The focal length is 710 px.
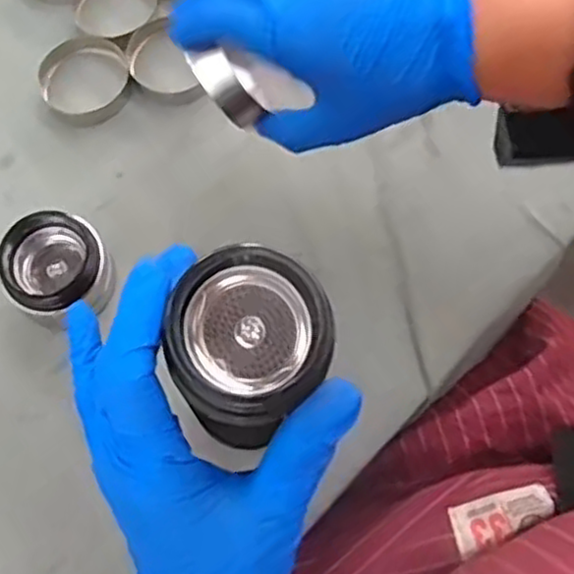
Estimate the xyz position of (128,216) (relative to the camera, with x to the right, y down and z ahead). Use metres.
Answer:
(-0.106, -0.047, 0.466)

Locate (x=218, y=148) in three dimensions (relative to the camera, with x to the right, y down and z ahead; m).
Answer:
(-0.047, -0.095, 0.482)

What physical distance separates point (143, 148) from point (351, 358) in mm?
199

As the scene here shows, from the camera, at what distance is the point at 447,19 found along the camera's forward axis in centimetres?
32.3

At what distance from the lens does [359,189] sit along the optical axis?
0.48m

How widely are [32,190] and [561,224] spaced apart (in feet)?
1.15

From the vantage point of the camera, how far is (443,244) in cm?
48.2

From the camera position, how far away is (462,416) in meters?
0.46

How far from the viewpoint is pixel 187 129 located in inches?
19.24

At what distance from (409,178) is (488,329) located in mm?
110

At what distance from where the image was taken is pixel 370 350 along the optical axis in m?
0.45

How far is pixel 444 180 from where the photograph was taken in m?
0.49

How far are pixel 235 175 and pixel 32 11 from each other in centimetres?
21.9

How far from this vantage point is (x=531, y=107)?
1.138ft

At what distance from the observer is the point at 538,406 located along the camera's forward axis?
1.499 feet

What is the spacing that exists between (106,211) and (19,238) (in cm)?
8.1

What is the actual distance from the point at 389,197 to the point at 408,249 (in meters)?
0.04

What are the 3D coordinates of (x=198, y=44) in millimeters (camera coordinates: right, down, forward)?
(-45, -123, 349)
